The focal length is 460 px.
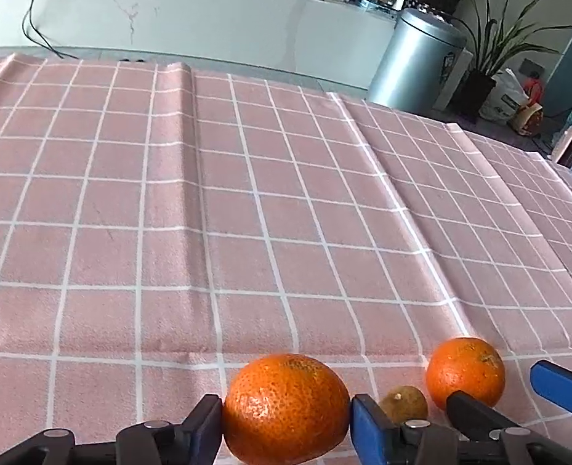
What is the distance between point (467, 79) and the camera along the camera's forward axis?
6.125 feet

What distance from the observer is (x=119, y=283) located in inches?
8.79

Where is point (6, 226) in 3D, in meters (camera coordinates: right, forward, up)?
(-0.159, 0.229, 0.008)

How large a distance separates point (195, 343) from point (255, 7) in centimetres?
150.3

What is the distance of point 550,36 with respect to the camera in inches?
77.37

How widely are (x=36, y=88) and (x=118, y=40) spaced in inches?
48.92

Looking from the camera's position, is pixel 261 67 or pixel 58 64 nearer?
pixel 58 64

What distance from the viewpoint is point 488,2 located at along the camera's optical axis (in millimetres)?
1756

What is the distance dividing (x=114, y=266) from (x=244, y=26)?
1.463 meters

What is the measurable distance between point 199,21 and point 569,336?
1.486 meters

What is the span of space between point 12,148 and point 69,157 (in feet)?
0.156

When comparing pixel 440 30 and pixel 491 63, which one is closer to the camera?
pixel 440 30

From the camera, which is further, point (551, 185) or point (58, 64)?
point (551, 185)

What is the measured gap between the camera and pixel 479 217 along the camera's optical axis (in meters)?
0.397

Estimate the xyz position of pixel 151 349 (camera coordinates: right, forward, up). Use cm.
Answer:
(-6.2, 20.0, -5.2)

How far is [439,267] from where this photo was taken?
31.1cm

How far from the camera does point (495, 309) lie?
0.302 m

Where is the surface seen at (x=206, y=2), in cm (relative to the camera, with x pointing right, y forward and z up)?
(-26.4, 140.3, 78.7)

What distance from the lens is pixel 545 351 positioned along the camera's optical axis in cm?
28.3

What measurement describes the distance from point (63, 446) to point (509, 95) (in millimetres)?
2320

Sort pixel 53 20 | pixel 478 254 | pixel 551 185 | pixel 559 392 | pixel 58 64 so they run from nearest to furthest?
pixel 559 392
pixel 478 254
pixel 58 64
pixel 551 185
pixel 53 20

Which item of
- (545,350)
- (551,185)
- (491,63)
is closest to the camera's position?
(545,350)

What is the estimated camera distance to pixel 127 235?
9.88 inches
